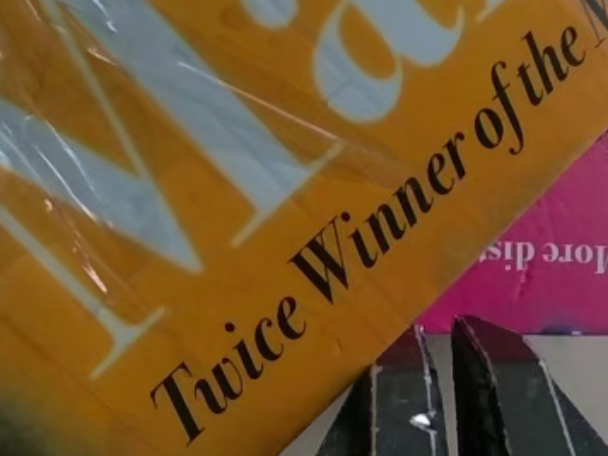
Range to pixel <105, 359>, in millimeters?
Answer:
79
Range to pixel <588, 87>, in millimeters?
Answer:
88
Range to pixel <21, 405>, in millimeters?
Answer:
77
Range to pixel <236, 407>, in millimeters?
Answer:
80
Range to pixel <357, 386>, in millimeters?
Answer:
82
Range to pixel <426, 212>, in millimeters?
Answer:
85
